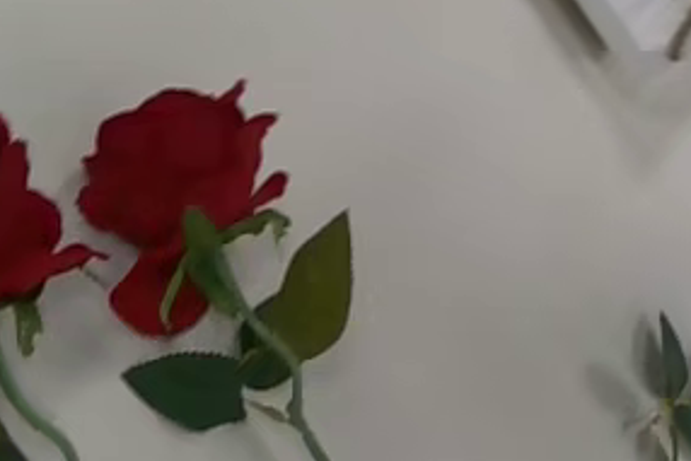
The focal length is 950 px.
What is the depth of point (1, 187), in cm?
29.6
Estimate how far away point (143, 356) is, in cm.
38.9
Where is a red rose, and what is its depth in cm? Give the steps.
Pixel: (141, 174)
Endpoints: (108, 231), (283, 176)
Apparent size = √((283 − 108)² + (231 − 176)²) = 183 px
True size ≈ 7.8 cm
Distance from the camera = focal length × true size / apparent size = 950 × 7.8 / 183 = 40.5 cm
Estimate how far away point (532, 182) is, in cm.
62.1
